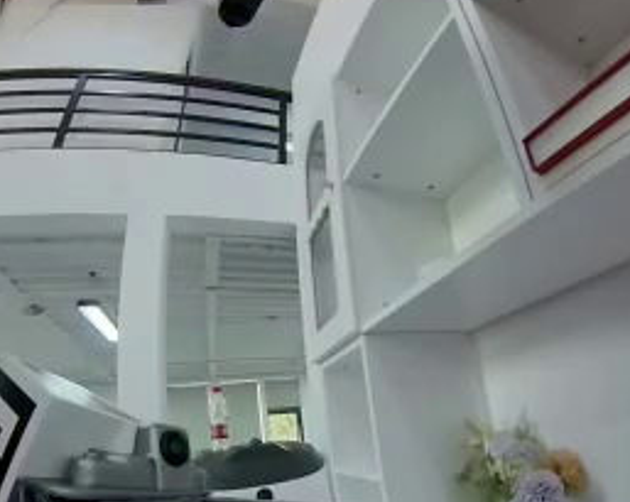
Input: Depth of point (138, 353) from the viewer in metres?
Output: Looks like 1.79 m.
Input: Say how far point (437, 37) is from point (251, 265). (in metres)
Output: roughly 2.81 m
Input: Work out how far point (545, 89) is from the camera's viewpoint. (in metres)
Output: Point (545, 89) sits about 0.36 m away.
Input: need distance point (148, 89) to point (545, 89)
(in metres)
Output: It comes to 3.08 m.
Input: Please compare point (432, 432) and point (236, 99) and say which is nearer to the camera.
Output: Point (432, 432) is closer to the camera.
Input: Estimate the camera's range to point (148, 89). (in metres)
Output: It's 2.82 m away.
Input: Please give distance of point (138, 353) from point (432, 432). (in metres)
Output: It comes to 1.64 m.
